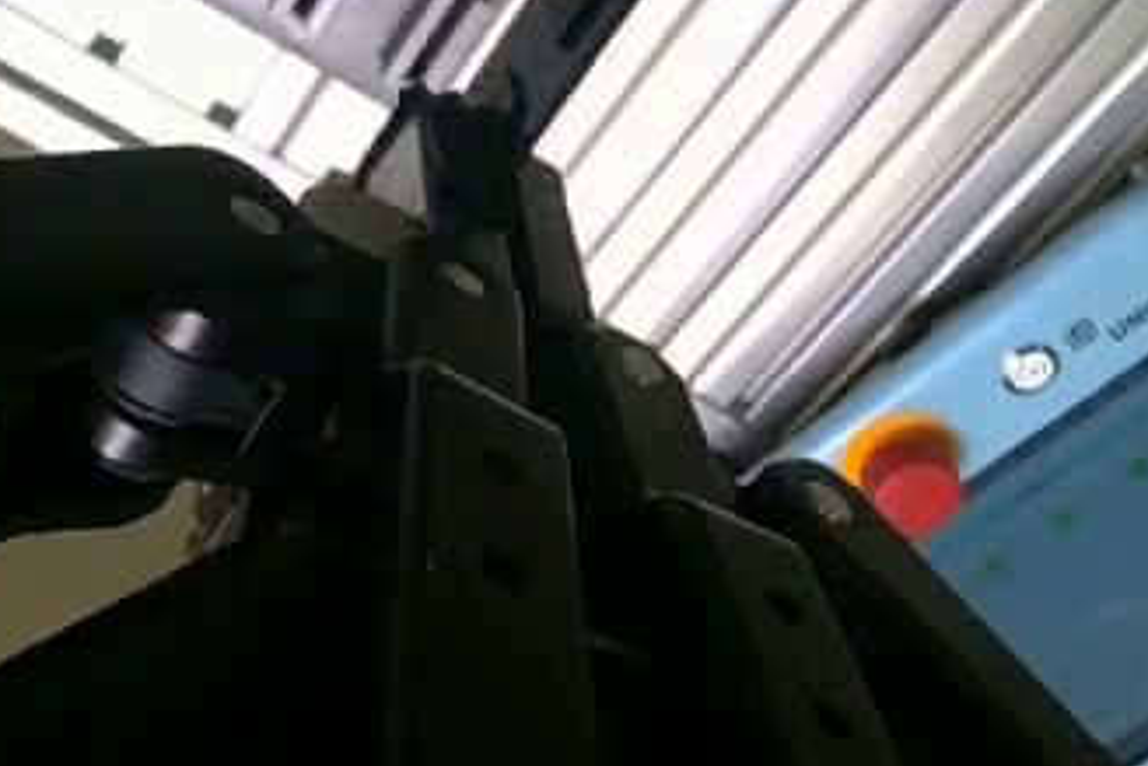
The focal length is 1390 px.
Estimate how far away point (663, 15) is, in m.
0.401
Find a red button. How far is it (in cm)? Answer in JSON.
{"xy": [911, 480], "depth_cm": 40.9}
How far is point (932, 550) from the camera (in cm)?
45.1
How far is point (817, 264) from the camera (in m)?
0.442
